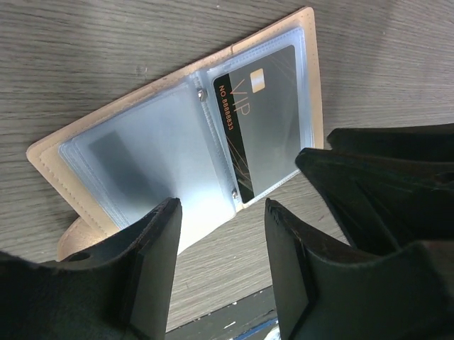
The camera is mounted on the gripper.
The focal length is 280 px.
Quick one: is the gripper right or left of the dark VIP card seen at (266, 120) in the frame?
Left
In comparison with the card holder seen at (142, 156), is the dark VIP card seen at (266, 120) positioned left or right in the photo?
Right
